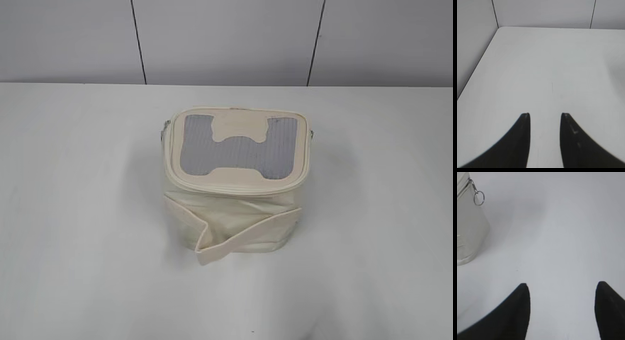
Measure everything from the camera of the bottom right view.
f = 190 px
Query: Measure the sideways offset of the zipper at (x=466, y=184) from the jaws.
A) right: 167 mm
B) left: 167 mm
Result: B)
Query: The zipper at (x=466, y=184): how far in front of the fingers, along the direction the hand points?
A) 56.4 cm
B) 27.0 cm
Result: B)
